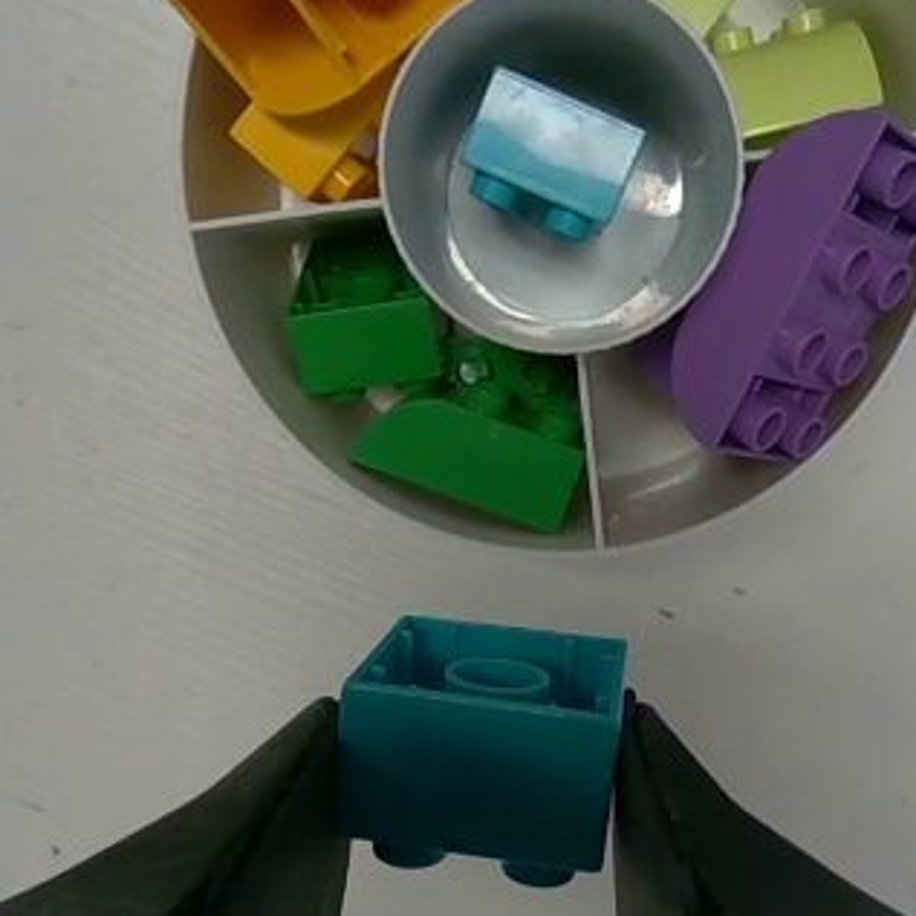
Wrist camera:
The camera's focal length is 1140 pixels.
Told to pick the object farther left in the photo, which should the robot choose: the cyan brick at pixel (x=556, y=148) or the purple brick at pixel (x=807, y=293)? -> the cyan brick
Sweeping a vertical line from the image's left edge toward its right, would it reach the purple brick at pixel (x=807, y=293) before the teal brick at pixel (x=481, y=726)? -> no
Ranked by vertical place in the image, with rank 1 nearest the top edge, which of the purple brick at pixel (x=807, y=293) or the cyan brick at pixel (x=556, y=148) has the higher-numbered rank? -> the purple brick
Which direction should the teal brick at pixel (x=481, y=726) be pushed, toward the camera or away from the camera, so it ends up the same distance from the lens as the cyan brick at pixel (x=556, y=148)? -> away from the camera
